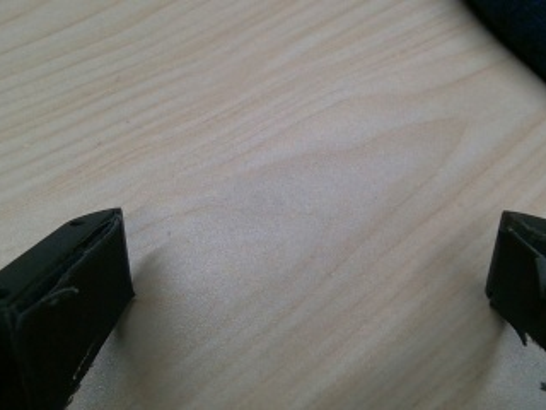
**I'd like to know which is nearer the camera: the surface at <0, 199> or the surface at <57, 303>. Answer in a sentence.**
Out of the surface at <0, 199> and the surface at <57, 303>, closest to the camera is the surface at <57, 303>.

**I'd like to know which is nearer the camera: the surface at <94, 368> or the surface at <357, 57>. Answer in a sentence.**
Out of the surface at <94, 368> and the surface at <357, 57>, closest to the camera is the surface at <94, 368>.

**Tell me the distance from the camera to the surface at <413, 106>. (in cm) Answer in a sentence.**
The range from the camera to the surface at <413, 106> is 12.4 cm.

